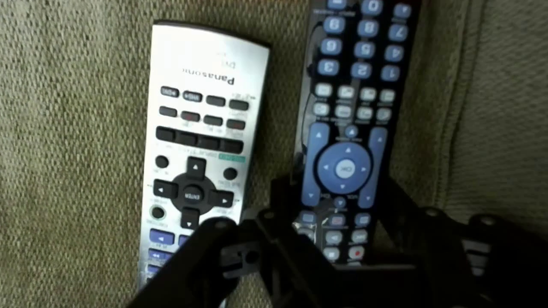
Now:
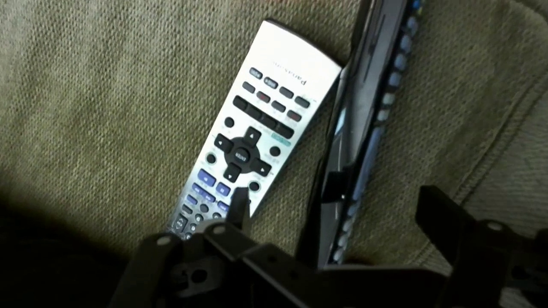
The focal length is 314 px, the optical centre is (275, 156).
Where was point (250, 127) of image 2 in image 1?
[189, 158]
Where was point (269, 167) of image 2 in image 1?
[231, 193]
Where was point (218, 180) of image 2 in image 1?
[177, 234]
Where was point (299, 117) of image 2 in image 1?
[242, 124]
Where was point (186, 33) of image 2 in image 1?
[67, 77]
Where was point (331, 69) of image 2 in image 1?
[257, 54]
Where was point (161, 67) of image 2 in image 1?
[53, 130]
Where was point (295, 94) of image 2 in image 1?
[227, 98]
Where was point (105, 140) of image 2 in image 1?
[22, 243]
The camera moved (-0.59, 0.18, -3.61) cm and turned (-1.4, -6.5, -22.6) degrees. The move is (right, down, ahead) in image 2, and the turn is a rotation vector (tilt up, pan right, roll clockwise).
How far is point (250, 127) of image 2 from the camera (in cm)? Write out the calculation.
In image 1: (189, 158)
Lens distortion: small
With the camera's turn undone = (189, 158) rotated by (1.4, 6.5, 22.6) degrees = (232, 125)
Parallax in x = 232 - 250 = -18 px
Pixels from centre = 232 - 275 = -43 px
Depth = (focal length * move right - pixels from centre * move ahead) / parallax = (314 * (-0.59) - (-43) * (-3.61)) / (-18) = (-185.26 - 155.23) / (-18) = -340.49 / (-18) = 18.9 cm
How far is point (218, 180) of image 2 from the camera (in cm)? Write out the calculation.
In image 1: (177, 234)
Lens distortion: small
With the camera's turn undone = (177, 234) rotated by (1.4, 6.5, 22.6) degrees = (194, 189)
Parallax in x = 194 - 218 = -24 px
Pixels from centre = 194 - 275 = -81 px
Depth = (focal length * move right - pixels from centre * move ahead) / parallax = (314 * (-0.59) - (-81) * (-3.61)) / (-24) = (-185.26 - 292.41) / (-24) = -477.67 / (-24) = 19.9 cm
